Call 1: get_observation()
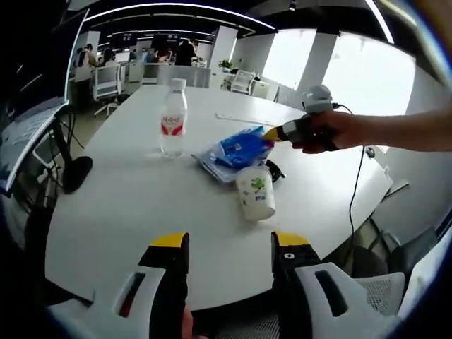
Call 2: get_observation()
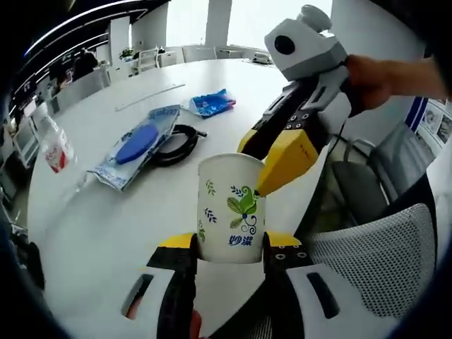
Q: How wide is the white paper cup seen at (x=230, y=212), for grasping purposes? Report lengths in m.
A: 0.050 metres.
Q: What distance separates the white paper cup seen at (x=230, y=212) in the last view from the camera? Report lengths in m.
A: 0.093 metres.
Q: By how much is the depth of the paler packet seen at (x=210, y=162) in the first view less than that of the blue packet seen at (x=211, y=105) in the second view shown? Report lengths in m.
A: 0.059 metres.
